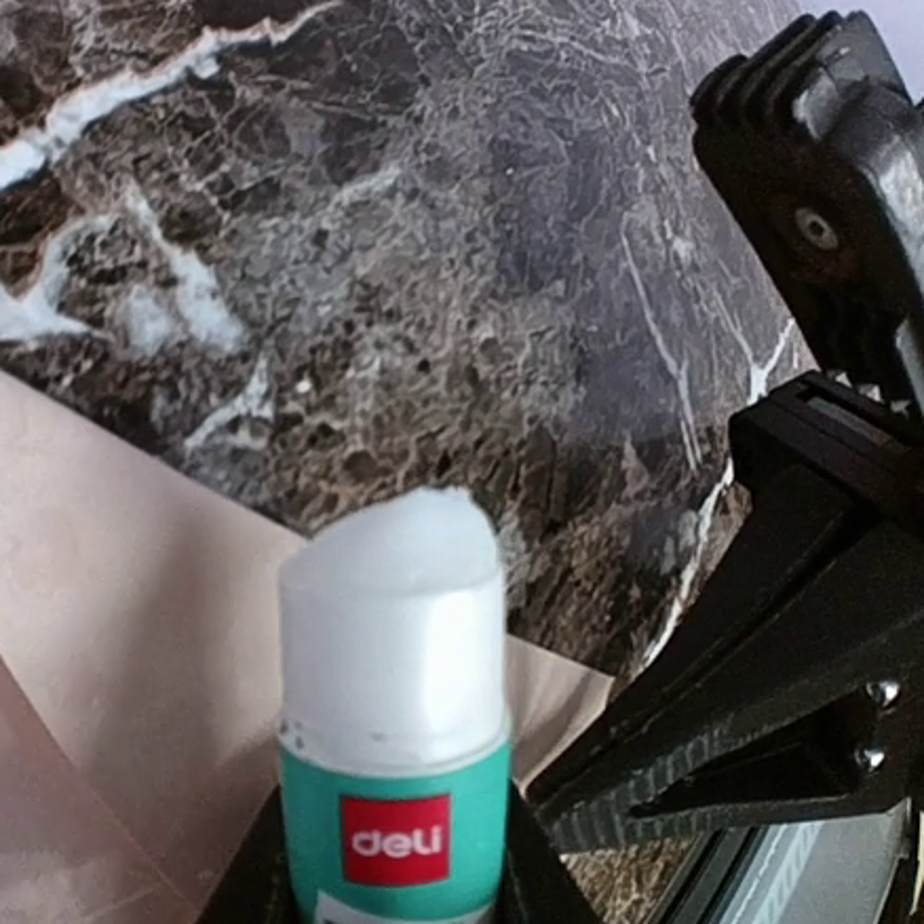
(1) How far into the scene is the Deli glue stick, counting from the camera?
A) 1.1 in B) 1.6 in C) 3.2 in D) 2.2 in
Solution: D
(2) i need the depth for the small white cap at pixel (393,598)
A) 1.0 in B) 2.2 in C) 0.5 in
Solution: B
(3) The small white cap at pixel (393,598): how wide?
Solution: 0.8 in.
